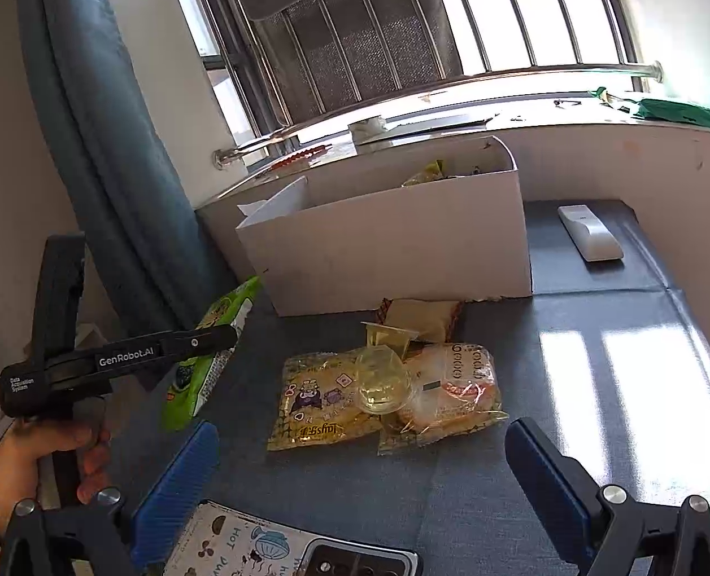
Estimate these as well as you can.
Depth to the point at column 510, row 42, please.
66.4 centimeters
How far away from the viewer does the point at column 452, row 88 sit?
80.5 centimeters
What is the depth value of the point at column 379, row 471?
19.6 centimeters
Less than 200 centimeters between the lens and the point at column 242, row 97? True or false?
True
